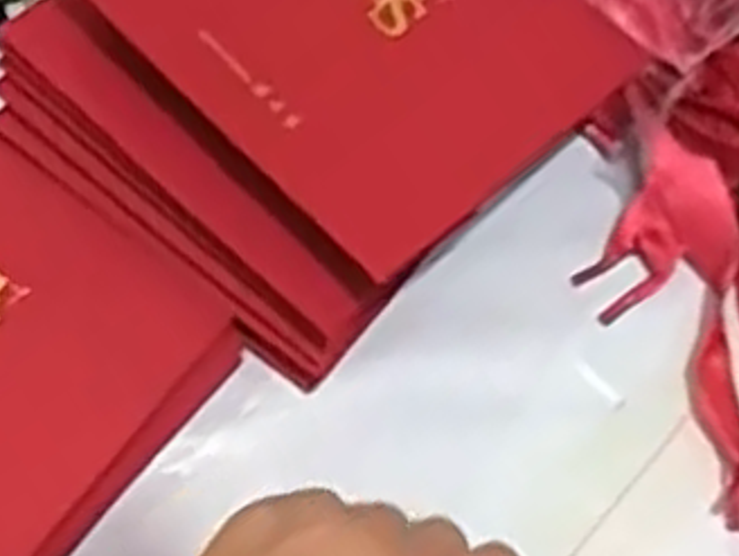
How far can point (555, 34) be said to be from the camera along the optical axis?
459mm

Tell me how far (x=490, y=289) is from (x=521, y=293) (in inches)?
0.42

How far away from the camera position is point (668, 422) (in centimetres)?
47.6

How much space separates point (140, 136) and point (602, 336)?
0.550 ft

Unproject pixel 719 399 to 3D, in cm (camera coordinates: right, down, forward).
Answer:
(11.4, 4.0, 47.5)

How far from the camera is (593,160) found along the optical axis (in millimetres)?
512

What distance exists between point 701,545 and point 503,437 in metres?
0.07

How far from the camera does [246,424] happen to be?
46.8 cm

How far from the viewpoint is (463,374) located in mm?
480

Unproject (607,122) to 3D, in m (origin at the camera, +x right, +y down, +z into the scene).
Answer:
(0.080, -0.052, 0.490)

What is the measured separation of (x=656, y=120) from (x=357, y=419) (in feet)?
0.46

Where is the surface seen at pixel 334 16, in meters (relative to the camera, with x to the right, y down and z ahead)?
(-0.011, -0.081, 0.444)

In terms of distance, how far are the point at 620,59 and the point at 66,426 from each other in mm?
209

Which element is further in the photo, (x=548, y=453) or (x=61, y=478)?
(x=548, y=453)

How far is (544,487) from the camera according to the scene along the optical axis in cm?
46.8

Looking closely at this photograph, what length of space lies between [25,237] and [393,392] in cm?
13.2

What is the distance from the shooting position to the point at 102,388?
17.33 inches

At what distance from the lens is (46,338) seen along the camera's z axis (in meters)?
0.45

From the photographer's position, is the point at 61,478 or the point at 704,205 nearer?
the point at 61,478

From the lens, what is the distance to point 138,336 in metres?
0.45

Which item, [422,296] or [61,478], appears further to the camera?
[422,296]
